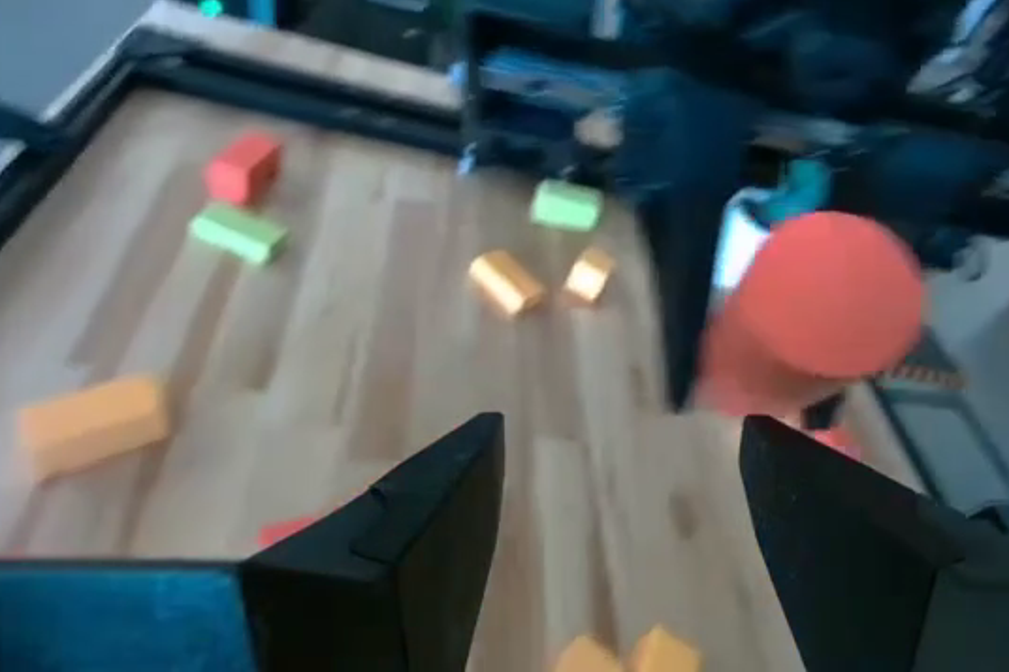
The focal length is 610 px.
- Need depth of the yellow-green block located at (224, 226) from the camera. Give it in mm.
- Depth: 465 mm.
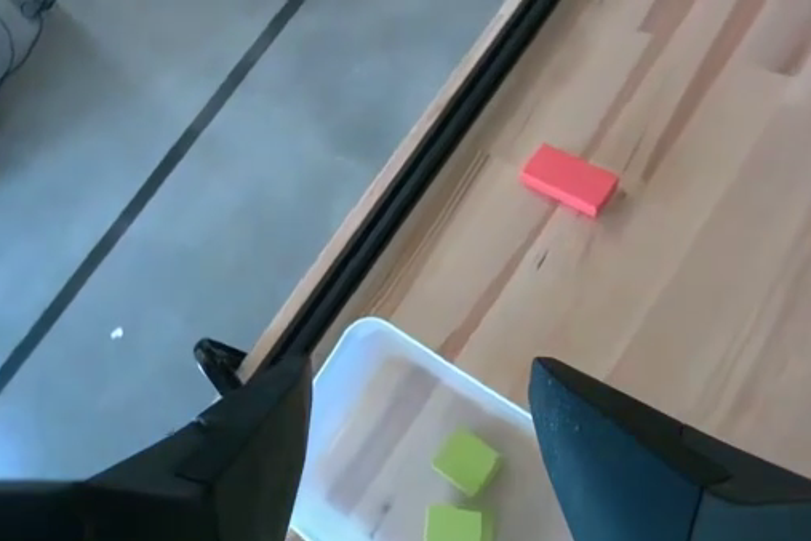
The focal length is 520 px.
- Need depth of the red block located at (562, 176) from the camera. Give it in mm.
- Depth: 368 mm.
